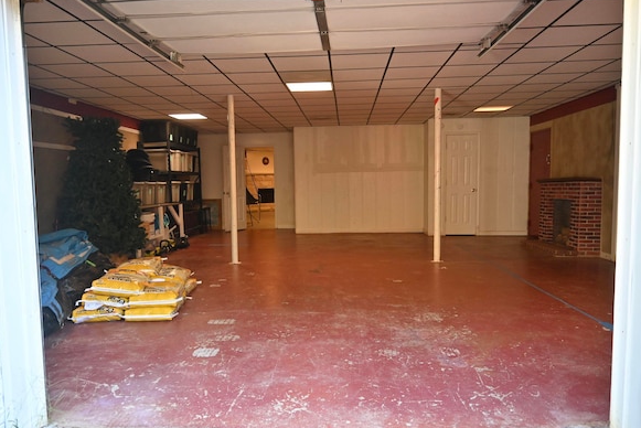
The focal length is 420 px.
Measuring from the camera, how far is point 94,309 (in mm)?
3882

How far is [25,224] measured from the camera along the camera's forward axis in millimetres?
2010

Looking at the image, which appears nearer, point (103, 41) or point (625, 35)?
point (625, 35)

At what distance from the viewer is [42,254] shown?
411cm

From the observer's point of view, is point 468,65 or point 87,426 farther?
point 468,65

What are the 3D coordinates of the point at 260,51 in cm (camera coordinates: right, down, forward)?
(-61, -166, 433)

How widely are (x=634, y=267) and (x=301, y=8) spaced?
2792 mm

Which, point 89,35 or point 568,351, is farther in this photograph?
point 89,35

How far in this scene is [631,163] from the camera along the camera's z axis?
74.1 inches

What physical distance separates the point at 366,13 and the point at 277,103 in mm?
4153

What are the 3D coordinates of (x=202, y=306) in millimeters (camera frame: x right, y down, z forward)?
(-1225, 955, 4325)

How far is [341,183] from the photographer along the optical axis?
10.6 m

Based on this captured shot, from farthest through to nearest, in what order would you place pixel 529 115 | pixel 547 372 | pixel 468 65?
pixel 529 115
pixel 468 65
pixel 547 372

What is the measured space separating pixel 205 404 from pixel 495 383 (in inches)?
69.2

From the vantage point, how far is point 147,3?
3.15 meters

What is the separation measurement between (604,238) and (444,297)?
4052mm

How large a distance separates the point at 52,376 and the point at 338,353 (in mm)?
1945

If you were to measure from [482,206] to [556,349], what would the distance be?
6.95 metres

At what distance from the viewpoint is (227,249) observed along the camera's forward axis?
320 inches

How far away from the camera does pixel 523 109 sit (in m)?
8.56

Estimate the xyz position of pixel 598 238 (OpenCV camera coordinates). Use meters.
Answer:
(4.58, 0.41, 7.02)

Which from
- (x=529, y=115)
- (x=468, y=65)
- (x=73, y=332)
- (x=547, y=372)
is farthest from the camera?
(x=529, y=115)

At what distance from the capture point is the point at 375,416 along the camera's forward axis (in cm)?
224
